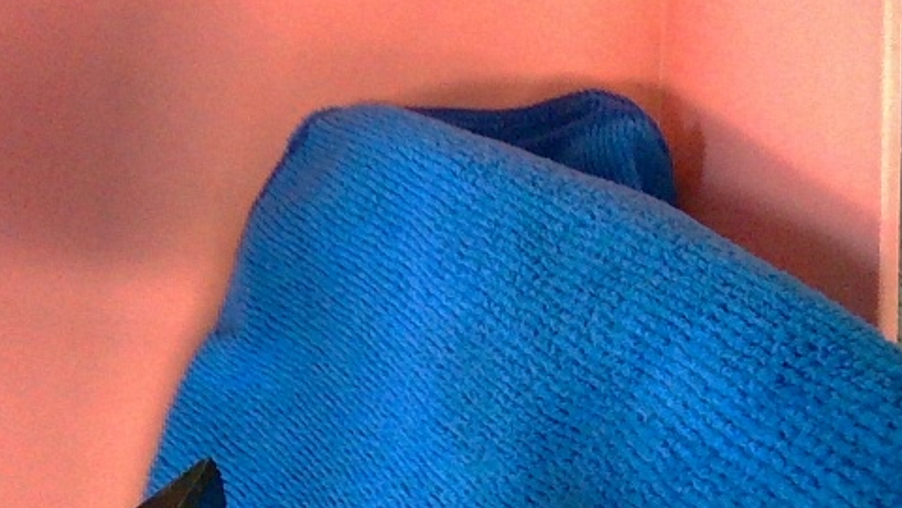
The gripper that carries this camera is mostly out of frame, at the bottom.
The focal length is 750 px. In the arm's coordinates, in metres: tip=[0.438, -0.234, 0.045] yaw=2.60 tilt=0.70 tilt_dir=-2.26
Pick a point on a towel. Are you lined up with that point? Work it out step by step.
Towel: pixel (583, 488)
Where the gripper would land if it went straight down: (477, 474)
Error right in the picture ≈ 0.015 m
Error up in the picture ≈ -0.002 m
Picture right, in the arm's axes = (cos(yaw), sin(yaw)) = (cos(2.60), sin(2.60)) = (-0.857, 0.516)
Picture up, in the arm's axes = (-sin(yaw), cos(yaw)) = (-0.516, -0.857)
Move = error right × picture right + error up × picture up = 0.015 × (-0.857, 0.516) + (-0.002) × (-0.516, -0.857) = (-0.012, 0.009) m
New position = tip + move = (0.438, -0.234) + (-0.012, 0.009) = (0.426, -0.225) m
Length of the move = √((-0.012)² + 0.009²) = 0.015 m
Lined up (within 0.02 m)? 0.015 < 0.02, so yes
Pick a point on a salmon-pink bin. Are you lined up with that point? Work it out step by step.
Salmon-pink bin: pixel (102, 36)
Where the gripper would land if it went straight down: (477, 474)
Error right in the picture ≈ -0.099 m
Error up in the picture ≈ 0.118 m
Picture right, in the arm's axes = (cos(yaw), sin(yaw)) = (cos(2.60), sin(2.60)) = (-0.857, 0.516)
Picture up, in the arm's axes = (-sin(yaw), cos(yaw)) = (-0.516, -0.857)
Move = error right × picture right + error up × picture up = -0.099 × (-0.857, 0.516) + 0.118 × (-0.516, -0.857) = (0.024, -0.152) m
New position = tip + move = (0.438, -0.234) + (0.024, -0.152) = (0.462, -0.386) m
Length of the move = √(0.024² + (-0.152)²) = 0.154 m
Lined up (within 0.02 m)? 0.154 ≥ 0.02, so no
